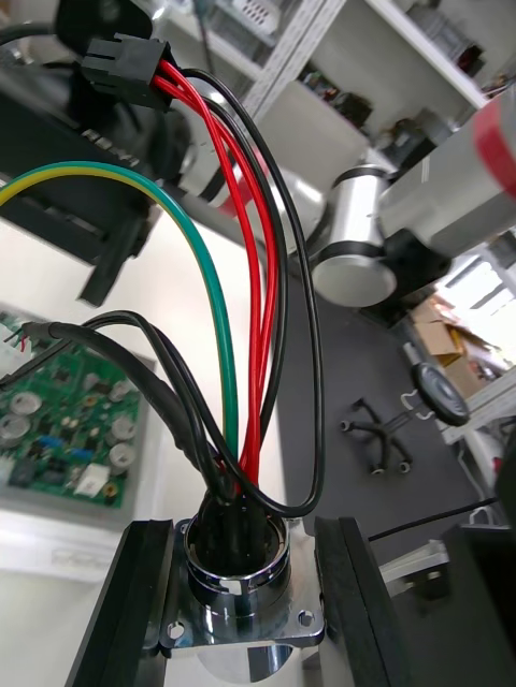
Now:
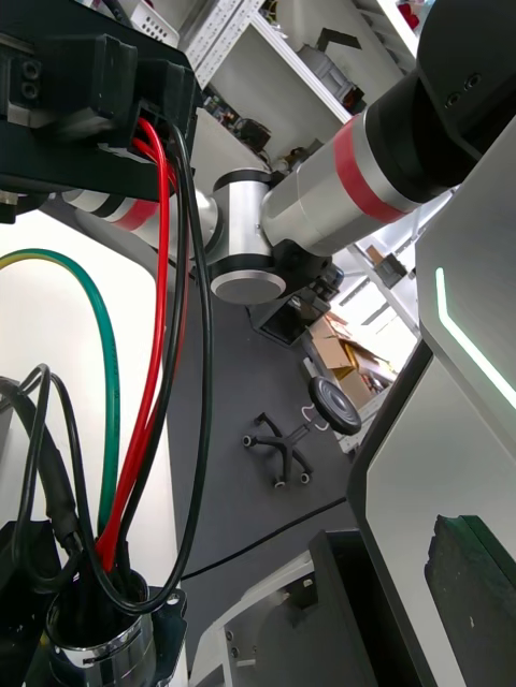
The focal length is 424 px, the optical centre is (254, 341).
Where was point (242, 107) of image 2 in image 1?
[344, 81]
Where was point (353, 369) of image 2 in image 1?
[459, 356]
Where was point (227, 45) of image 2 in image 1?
[330, 15]
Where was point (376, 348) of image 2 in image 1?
[487, 334]
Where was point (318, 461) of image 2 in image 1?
[419, 450]
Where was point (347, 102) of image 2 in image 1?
[463, 62]
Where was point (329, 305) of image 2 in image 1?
[435, 287]
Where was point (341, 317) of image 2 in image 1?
[447, 300]
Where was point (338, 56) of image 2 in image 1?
[452, 11]
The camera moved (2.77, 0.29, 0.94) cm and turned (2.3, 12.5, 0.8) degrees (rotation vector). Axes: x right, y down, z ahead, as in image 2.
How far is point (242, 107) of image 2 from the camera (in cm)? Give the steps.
In image 1: (344, 81)
Lens distortion: too large to triangulate
Estimated depth ≈ 267.9 cm
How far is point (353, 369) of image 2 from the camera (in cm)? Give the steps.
In image 1: (459, 356)
Lens distortion: small
With the camera's turn undone = (459, 356) rotated by (-2.3, -12.5, -0.8) degrees = (355, 369)
Parallax in x = 355 - 353 = 2 px, too small to triangulate
Estimated depth ≈ 270.4 cm
